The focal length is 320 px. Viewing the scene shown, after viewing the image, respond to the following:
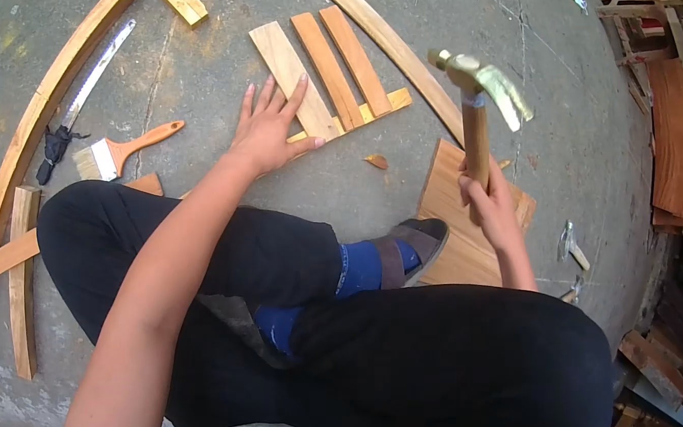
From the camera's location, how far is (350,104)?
495 millimetres

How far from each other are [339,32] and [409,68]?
15.3cm

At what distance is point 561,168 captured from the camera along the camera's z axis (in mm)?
815

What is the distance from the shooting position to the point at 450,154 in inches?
23.41

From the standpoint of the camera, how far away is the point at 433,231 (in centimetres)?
53.0

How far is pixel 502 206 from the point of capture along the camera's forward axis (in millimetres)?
381

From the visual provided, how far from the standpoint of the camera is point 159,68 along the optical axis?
0.395m

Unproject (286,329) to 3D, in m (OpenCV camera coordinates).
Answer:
(-0.075, 0.161, 0.412)

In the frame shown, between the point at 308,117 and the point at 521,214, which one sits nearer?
the point at 308,117

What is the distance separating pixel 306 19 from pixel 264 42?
85mm

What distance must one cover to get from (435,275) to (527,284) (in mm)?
270

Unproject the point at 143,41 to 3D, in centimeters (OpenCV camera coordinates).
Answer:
(-30.5, -28.8, 37.6)

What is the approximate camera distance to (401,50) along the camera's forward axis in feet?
1.769

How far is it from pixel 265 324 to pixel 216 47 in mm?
437

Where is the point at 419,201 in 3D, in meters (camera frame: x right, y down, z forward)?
(0.151, -0.025, 0.597)

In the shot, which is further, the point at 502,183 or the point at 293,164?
the point at 293,164

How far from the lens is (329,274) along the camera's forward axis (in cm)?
42.7

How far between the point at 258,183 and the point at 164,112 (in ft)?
0.626

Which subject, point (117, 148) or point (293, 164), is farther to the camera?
point (293, 164)

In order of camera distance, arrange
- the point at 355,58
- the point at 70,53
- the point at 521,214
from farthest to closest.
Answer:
the point at 521,214 → the point at 355,58 → the point at 70,53

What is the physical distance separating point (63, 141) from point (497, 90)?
1.902ft

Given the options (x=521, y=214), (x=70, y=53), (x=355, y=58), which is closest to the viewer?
(x=70, y=53)

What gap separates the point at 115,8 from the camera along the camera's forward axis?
32.1cm
